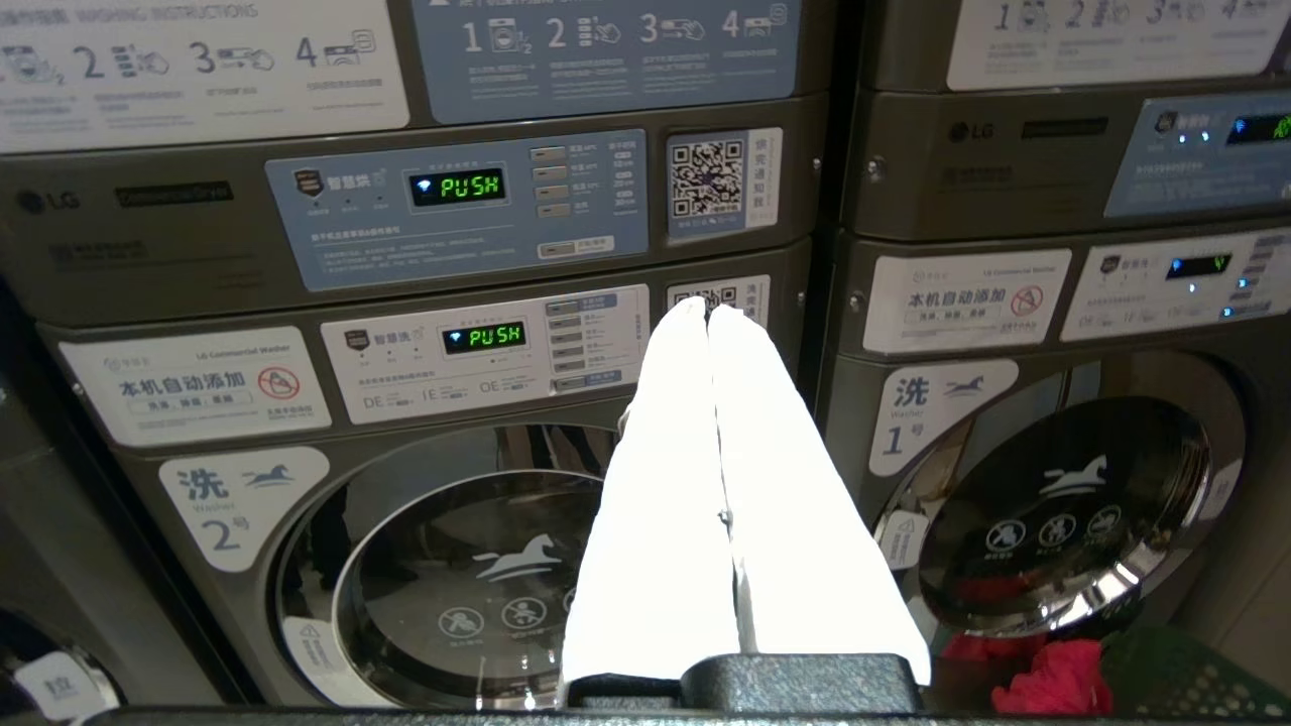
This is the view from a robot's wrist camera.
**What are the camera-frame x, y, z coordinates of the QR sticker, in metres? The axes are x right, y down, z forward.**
[0.050, -0.172, 0.549]

